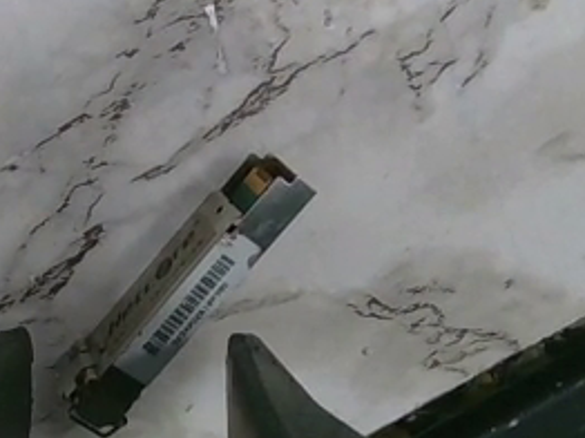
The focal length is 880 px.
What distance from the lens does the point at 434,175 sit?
17.0 cm

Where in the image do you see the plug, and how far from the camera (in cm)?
(181, 291), 14.7 cm

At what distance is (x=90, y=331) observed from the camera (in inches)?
6.17

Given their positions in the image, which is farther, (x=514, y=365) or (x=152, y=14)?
(x=514, y=365)

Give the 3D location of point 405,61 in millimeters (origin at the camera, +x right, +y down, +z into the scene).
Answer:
(19, -28, 159)

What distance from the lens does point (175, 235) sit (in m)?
0.16

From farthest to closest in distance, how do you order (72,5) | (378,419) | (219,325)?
(378,419), (219,325), (72,5)

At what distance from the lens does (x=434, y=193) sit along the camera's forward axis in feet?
0.56

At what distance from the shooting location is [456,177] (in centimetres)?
17.2

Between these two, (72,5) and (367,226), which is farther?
(367,226)

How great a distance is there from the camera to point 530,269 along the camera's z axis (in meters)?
0.19

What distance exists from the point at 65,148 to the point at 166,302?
0.03 m

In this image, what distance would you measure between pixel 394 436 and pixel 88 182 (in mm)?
92

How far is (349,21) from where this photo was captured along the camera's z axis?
0.15m

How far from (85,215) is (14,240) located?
0.042 ft

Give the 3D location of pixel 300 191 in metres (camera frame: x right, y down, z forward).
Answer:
(0.001, -0.005, 0.148)

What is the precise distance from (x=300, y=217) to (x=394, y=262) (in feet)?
0.07

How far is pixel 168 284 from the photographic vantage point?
0.15 meters
